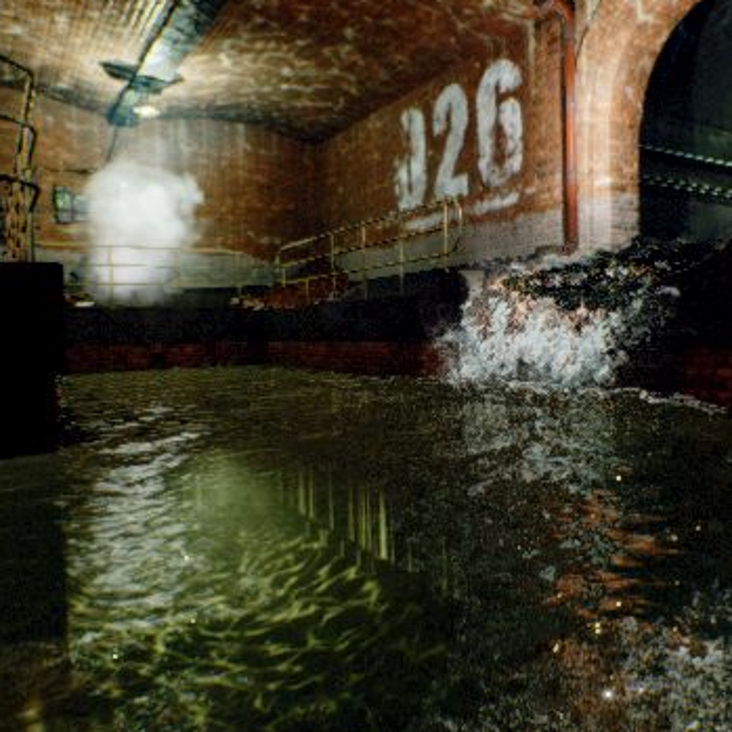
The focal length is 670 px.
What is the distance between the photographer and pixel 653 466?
6104 millimetres

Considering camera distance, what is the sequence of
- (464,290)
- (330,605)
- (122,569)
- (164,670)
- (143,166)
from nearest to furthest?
(464,290), (164,670), (330,605), (122,569), (143,166)

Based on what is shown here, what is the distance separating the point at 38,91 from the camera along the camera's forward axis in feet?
50.9

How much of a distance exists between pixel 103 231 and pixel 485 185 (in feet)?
30.1

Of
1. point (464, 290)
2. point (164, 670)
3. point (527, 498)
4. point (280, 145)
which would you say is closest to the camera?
point (527, 498)

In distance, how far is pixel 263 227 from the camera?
18.0 meters

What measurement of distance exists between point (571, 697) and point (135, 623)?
7.02 m

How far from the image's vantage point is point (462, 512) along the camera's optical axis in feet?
29.9

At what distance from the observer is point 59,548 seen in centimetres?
483

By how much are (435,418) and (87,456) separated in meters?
7.99

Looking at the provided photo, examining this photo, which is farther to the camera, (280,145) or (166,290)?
(280,145)

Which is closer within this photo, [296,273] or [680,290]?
[680,290]

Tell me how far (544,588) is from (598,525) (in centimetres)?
135

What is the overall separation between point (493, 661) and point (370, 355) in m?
5.20

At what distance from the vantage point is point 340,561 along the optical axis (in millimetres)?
12026

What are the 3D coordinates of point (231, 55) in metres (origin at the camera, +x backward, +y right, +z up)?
(-12.90, -2.37, 5.74)

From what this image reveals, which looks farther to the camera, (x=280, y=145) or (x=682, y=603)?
(x=280, y=145)

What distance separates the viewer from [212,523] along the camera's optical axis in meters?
15.1

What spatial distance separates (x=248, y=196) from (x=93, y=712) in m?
12.7

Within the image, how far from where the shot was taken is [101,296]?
16.2 m

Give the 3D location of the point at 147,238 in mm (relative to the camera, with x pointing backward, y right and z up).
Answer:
(-16848, -4946, 3026)

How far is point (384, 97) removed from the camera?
47.6ft

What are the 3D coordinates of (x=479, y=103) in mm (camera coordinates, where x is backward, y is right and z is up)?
(-11907, 2091, 4762)
